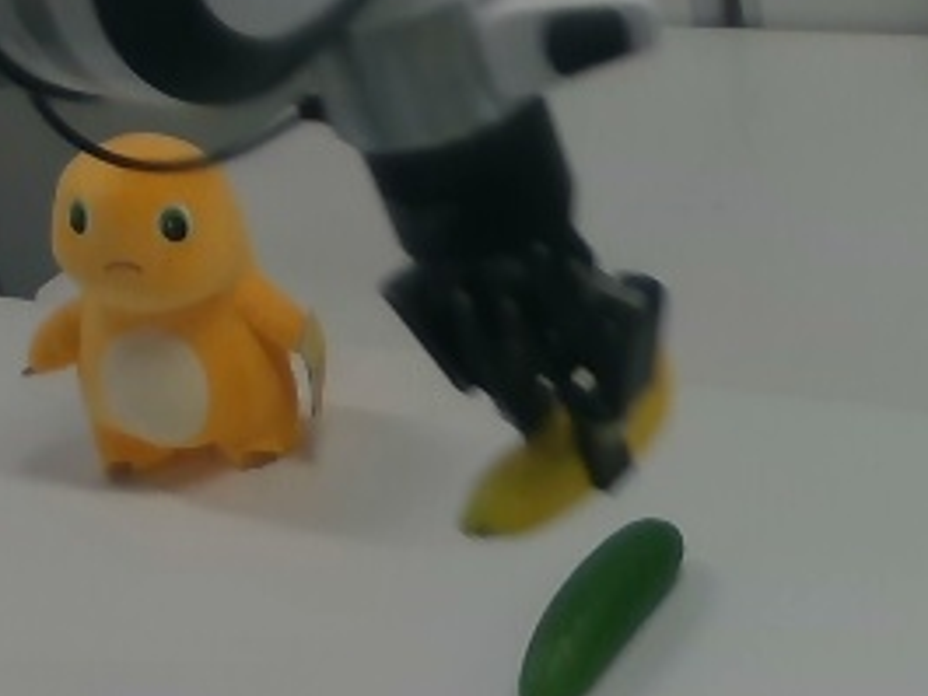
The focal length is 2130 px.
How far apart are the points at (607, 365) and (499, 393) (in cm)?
7.2
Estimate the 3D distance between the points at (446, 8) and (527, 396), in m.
0.198
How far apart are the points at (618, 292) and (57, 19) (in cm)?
23.9
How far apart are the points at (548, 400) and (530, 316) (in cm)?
7.5
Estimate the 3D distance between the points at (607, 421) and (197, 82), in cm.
25.2
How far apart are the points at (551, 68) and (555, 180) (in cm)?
5.2
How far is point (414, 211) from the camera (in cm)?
80.3
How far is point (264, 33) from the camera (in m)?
0.680
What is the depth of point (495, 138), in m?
0.791
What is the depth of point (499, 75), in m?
0.767
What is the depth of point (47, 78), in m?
0.717
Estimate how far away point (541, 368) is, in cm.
85.5
